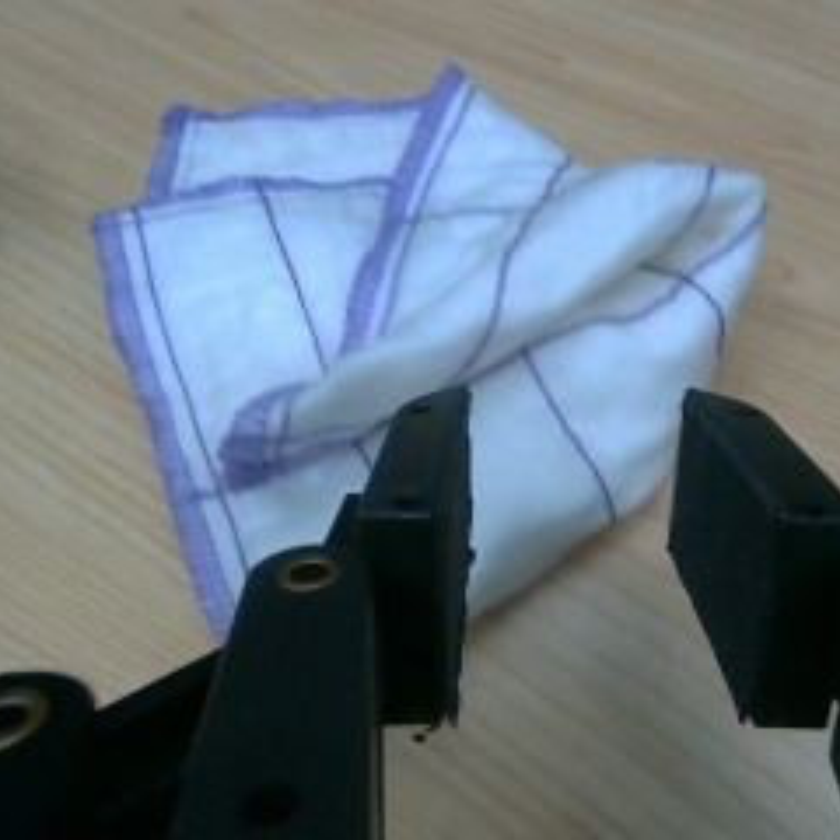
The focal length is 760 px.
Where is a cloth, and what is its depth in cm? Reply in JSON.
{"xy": [369, 253], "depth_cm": 19.6}
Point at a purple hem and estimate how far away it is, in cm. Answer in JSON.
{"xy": [215, 596], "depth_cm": 16.1}
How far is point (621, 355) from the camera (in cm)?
17.4
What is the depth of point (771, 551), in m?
0.074
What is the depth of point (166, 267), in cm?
19.8
